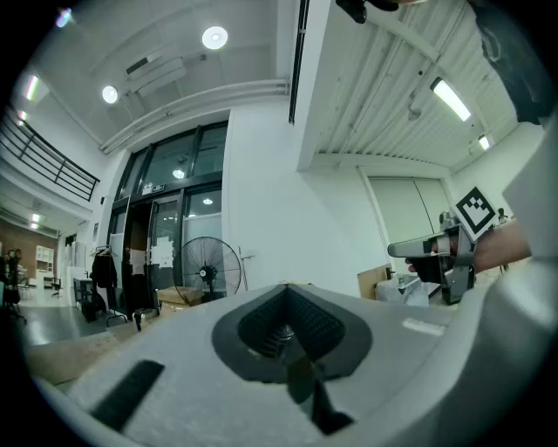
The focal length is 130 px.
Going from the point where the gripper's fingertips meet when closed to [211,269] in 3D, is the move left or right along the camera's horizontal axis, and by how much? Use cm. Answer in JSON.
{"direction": "left", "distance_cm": 77.9}

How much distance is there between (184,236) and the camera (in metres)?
1.96

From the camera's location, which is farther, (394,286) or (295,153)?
(295,153)

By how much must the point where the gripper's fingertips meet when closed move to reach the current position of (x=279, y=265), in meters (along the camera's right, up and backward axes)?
(-0.039, -0.504, -1.491)

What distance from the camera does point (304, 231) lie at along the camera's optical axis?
173.3 centimetres

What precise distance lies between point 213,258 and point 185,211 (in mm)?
1369

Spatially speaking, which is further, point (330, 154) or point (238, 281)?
point (330, 154)

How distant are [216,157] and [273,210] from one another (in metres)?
1.92

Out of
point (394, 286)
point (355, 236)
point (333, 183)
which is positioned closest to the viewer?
point (394, 286)

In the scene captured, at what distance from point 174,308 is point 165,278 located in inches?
33.55

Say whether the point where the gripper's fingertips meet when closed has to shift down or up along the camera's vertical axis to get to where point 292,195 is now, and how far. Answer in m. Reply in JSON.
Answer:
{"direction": "up", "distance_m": 0.422}

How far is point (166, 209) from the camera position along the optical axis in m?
2.06

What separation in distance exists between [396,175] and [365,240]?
1949mm

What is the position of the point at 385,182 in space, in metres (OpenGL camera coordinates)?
(2.153, 0.820, -2.256)

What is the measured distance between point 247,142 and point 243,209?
131.9 cm

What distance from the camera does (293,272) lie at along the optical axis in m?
1.58

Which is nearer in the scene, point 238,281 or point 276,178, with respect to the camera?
point 238,281

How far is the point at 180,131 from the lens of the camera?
2606 millimetres

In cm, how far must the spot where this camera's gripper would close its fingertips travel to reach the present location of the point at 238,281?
155.4

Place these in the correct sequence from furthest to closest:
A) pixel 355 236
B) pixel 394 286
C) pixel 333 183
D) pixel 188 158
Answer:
pixel 188 158 > pixel 333 183 > pixel 355 236 > pixel 394 286

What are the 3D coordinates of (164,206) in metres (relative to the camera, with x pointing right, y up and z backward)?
(-2.316, 0.296, -2.078)

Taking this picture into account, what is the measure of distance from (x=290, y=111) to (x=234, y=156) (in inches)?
56.25

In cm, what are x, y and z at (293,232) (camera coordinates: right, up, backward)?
(15.1, -14.7, -172.3)

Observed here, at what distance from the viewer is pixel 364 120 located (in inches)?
54.27

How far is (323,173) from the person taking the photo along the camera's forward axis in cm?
200.7

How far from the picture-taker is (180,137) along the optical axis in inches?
105.40

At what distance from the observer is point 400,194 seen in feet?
7.21
